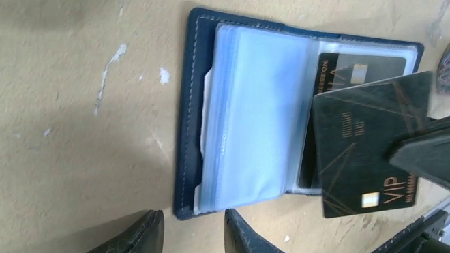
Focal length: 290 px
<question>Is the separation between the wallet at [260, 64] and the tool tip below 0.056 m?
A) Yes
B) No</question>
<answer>B)</answer>
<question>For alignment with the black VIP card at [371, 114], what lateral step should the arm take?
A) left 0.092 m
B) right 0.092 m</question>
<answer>B)</answer>
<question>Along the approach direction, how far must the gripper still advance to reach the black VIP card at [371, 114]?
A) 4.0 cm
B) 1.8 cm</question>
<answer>A)</answer>
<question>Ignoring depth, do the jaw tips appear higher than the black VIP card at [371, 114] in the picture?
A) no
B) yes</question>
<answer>A)</answer>
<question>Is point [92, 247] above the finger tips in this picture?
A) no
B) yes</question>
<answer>A)</answer>
